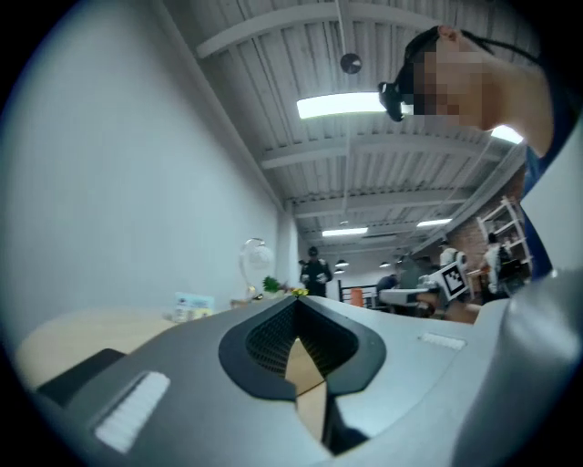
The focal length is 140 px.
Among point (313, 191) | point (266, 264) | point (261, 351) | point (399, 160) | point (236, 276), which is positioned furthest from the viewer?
point (313, 191)

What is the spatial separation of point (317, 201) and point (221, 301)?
2613 millimetres

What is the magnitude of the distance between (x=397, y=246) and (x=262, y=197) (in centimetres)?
409.7

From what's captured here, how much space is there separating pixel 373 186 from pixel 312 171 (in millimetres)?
1313

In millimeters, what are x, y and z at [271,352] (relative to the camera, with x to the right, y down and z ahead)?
(-14, 76, 70)

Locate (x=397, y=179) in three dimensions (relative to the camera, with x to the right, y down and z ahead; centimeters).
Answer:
(204.0, -104.4, 220.3)

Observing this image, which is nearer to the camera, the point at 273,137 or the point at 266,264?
the point at 266,264

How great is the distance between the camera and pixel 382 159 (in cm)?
188.6

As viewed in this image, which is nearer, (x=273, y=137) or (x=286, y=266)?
(x=273, y=137)

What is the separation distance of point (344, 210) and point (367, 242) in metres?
1.850

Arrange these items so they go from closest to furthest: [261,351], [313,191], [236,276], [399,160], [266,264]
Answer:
[261,351] → [266,264] → [236,276] → [399,160] → [313,191]

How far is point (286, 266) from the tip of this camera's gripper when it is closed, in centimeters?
231.6

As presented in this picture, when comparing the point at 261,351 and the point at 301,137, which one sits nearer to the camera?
the point at 261,351

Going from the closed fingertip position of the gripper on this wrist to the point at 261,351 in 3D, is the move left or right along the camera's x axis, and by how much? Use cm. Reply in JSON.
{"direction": "left", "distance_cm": 2.6}

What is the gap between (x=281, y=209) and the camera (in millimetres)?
2779

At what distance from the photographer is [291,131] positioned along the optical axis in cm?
162.7

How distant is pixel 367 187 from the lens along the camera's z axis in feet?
8.318

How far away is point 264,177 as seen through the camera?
1.965 metres

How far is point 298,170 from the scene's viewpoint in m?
2.281

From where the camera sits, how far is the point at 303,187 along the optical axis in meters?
2.680

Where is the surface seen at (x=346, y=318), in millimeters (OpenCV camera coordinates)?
(31, 49, 69)

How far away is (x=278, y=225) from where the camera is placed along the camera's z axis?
2.751 metres

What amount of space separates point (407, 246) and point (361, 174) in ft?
10.475

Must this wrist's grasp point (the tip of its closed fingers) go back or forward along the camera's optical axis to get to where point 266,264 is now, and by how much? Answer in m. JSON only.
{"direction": "forward", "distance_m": 0.521}

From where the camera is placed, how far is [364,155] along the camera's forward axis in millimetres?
1886

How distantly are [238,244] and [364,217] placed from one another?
3.189 m

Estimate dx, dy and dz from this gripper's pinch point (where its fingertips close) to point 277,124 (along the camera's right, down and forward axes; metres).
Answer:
(-0.210, -1.478, 1.423)
